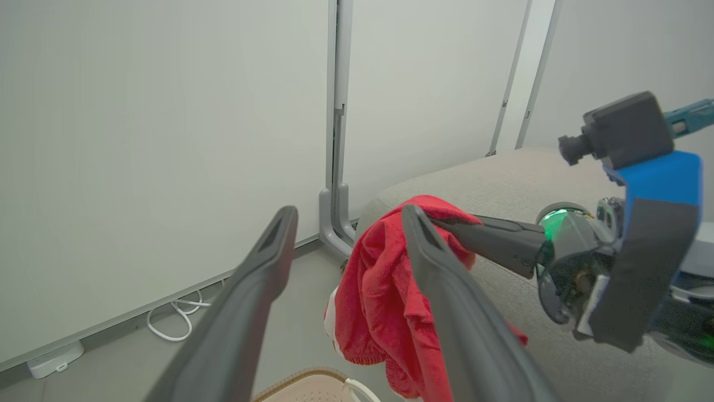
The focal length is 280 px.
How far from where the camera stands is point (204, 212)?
65.6cm

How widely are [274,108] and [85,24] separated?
0.36 meters

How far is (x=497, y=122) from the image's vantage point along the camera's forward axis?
1.50 meters

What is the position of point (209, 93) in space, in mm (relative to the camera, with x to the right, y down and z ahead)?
(-312, -228, 570)

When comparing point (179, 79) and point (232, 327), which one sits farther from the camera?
point (179, 79)

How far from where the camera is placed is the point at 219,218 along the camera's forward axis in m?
0.69

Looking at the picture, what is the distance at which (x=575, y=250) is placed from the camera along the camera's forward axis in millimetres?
127

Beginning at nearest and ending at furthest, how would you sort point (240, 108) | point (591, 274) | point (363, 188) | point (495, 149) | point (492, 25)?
1. point (591, 274)
2. point (240, 108)
3. point (363, 188)
4. point (492, 25)
5. point (495, 149)

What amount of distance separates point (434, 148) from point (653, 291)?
1159mm

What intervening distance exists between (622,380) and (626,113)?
1.268 ft

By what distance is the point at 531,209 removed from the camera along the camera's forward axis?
0.54 metres

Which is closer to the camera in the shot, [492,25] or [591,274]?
[591,274]

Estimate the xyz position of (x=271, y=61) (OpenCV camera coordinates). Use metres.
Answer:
(-0.199, -0.326, 0.630)

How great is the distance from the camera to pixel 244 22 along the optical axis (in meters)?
0.56

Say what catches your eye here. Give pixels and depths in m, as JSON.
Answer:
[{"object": "hanging garment", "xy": [381, 314], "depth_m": 0.187}]

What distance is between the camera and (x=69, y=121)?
44.2cm

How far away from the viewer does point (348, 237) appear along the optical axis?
37.93 inches

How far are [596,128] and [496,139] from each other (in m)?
1.61
